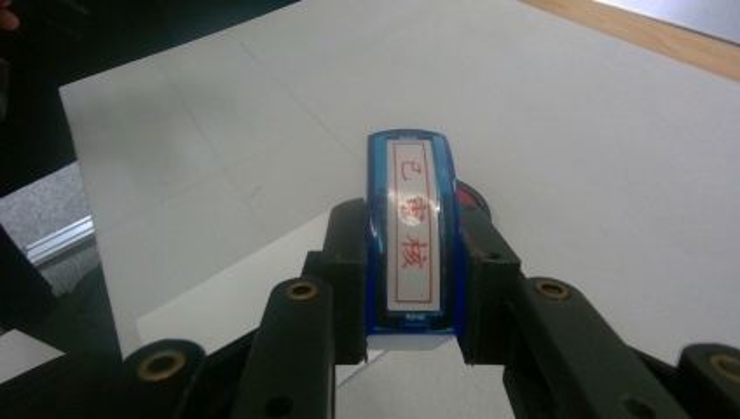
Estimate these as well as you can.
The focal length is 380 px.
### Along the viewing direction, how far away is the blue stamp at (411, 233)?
90 mm.

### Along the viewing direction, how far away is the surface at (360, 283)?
78 mm.

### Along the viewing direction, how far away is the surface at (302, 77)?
390 mm.

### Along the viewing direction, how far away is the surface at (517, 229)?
251 mm.

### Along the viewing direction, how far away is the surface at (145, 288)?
251 mm.

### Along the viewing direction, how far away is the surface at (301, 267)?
248 mm.

